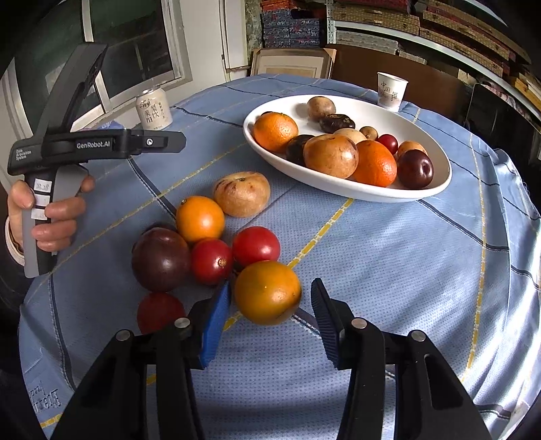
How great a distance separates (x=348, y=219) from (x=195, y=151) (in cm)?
21.7

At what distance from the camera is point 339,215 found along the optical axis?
17.2 cm

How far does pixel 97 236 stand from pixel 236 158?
0.19 meters

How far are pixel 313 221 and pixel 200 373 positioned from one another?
14.0 centimetres

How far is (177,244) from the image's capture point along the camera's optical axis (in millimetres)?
115

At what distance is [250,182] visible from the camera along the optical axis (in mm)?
156

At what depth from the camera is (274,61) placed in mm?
1126

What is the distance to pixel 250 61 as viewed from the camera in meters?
1.23

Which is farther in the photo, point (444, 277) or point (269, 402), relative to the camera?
point (444, 277)

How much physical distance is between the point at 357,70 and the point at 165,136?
131.5 cm

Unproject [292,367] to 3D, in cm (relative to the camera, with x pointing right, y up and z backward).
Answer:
(1.2, -7.9, -10.1)

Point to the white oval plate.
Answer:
(436, 183)

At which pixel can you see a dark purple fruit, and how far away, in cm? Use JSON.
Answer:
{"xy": [161, 259], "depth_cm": 10.3}

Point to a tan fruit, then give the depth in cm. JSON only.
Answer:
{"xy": [242, 193], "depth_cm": 15.0}

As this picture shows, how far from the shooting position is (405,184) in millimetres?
170

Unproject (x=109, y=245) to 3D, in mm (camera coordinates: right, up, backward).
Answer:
(-163, -15, -162)

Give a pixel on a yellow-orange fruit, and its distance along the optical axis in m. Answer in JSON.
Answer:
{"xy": [267, 293], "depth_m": 0.101}

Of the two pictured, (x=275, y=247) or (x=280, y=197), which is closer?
(x=275, y=247)

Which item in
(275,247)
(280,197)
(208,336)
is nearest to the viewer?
(208,336)

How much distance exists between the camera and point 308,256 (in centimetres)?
15.0

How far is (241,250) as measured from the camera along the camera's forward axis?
0.421 ft
